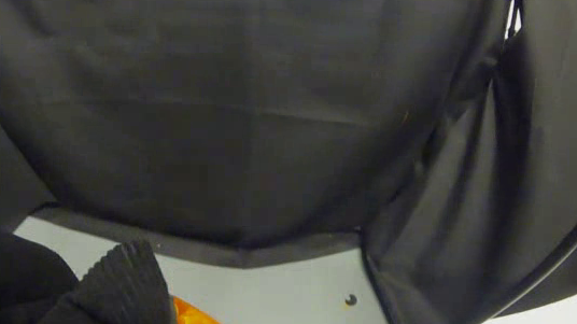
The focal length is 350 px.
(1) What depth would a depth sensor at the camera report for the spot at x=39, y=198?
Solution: 0.82m.
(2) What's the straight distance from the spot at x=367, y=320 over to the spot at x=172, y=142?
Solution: 0.80m.
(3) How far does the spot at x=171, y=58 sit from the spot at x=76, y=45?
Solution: 0.23m.
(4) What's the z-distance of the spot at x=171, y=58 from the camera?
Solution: 0.71m.
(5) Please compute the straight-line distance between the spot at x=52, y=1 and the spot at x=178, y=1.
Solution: 0.31m.
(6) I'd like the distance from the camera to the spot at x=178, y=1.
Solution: 0.65m.
